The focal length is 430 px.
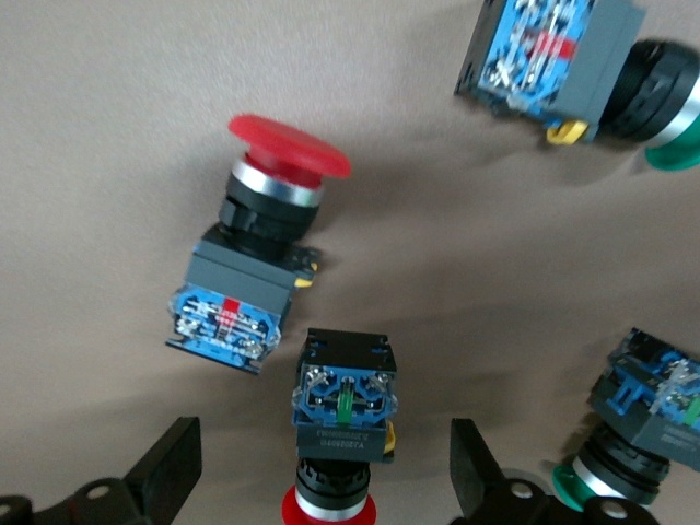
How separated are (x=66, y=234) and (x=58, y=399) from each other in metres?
0.073

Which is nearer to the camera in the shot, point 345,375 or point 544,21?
point 544,21

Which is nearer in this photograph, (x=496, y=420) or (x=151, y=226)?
(x=151, y=226)

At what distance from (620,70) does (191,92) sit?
0.435ft

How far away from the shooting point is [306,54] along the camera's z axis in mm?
141

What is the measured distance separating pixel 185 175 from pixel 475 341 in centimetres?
13.1

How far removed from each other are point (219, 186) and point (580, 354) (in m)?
0.163

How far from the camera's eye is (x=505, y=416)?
18.9cm

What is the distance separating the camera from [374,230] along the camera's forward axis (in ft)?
0.526

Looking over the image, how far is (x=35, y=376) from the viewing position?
0.173 meters

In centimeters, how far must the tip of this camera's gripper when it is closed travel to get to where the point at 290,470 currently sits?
4.6

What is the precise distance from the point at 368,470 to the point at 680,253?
0.153 meters

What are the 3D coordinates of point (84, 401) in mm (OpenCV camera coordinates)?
(-113, 57, 177)

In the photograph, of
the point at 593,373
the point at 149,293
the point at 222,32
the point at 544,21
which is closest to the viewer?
the point at 544,21

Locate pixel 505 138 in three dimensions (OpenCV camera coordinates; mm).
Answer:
(55, -47, 153)

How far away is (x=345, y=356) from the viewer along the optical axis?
15.5cm

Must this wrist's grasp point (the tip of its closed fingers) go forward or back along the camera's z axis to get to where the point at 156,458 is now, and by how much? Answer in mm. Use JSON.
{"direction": "back", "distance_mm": 44}

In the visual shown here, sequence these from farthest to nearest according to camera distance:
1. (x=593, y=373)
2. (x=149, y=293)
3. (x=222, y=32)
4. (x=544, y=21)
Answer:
(x=593, y=373) → (x=149, y=293) → (x=222, y=32) → (x=544, y=21)

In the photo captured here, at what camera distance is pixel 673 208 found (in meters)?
0.163

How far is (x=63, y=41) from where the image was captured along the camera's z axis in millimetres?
137

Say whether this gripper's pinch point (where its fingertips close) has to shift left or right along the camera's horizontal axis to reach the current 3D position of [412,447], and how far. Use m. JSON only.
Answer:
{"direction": "right", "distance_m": 0.037}

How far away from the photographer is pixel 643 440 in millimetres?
161

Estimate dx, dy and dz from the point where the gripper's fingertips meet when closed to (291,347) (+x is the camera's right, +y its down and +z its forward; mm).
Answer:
(-15, -29, 9)

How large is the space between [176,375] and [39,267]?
6.6cm

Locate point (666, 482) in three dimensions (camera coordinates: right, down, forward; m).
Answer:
(0.152, 0.105, 0.205)

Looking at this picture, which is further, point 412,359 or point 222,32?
point 412,359

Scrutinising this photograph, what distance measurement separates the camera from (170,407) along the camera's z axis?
0.590 ft
